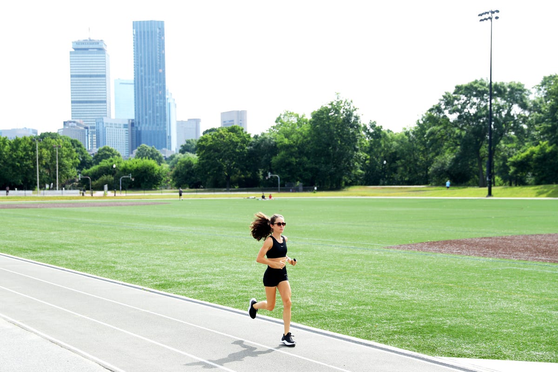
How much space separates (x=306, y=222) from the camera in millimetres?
28516

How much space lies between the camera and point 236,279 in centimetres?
1138

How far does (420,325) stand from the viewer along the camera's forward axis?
743 cm

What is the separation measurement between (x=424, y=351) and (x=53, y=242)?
52.2 ft

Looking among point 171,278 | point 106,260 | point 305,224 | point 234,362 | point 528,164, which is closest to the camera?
point 234,362

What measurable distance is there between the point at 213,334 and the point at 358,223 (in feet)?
68.7

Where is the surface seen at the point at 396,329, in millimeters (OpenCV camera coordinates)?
(1552, 1896, 7223)

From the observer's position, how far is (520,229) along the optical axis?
23031mm

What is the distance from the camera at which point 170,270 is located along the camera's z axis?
12578 mm

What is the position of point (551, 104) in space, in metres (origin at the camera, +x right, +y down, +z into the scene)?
(36.09, -10.80, 72.31)

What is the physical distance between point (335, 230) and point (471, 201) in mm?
32823

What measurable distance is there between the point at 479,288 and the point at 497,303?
1.31m

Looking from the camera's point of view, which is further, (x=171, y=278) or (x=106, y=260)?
(x=106, y=260)

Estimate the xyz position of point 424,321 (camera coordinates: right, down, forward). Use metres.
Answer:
(2.04, 1.91, 7.68)

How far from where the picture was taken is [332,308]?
28.1 feet

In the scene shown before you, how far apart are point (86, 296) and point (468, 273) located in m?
7.97

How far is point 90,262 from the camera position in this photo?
1395 centimetres

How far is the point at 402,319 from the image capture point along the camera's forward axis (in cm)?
780

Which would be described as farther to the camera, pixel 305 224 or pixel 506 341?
pixel 305 224

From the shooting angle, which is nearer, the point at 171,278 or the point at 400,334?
the point at 400,334

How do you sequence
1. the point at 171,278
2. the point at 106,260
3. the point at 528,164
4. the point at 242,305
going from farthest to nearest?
the point at 528,164
the point at 106,260
the point at 171,278
the point at 242,305

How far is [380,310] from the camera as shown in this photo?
835 centimetres

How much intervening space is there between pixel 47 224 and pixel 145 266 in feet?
53.1
